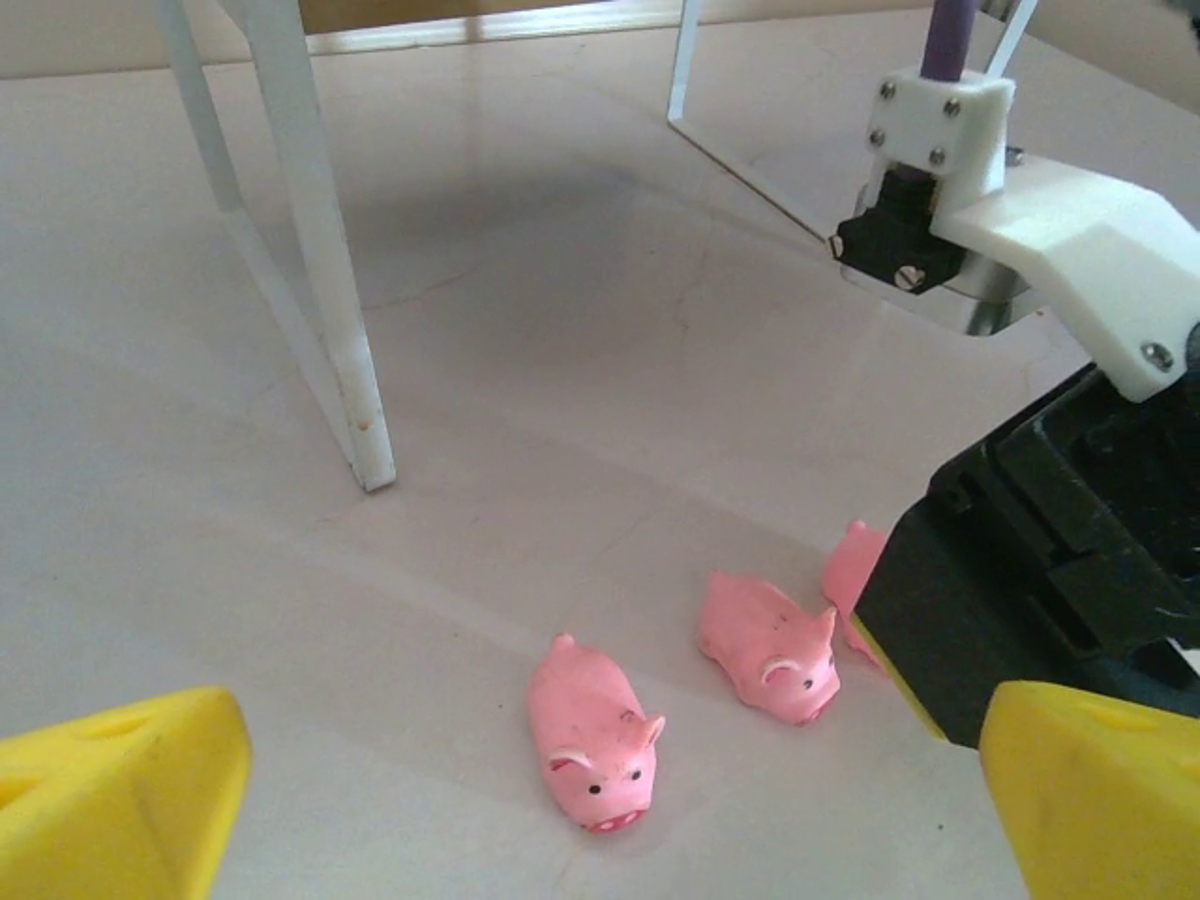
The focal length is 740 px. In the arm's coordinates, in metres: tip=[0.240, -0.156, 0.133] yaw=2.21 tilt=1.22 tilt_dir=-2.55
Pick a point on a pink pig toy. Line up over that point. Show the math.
Pink pig toy: pixel (593, 732)
Where the gripper would land: below the picture
Offset right in the picture ~ 0.006 m
Offset up in the picture ~ 0.040 m
Picture right, in the arm's axes = (cos(yaw), sin(yaw)) = (cos(2.21), sin(2.21)) = (-0.597, 0.803)
Picture up, in the arm's axes = (-sin(yaw), cos(yaw)) = (-0.803, -0.597)
Move = offset right * picture right + offset up * picture up = 0.006 * (-0.597, 0.803) + 0.040 * (-0.803, -0.597) = (-0.036, -0.019) m
Goal = tip + move = (0.240, -0.156) + (-0.036, -0.019) = (0.204, -0.175) m
Length of the move = sqrt((-0.036)**2 + (-0.019)**2) = 0.041 m
Lined up before the move (within 0.02 m)? 0.041 >= 0.02, so no
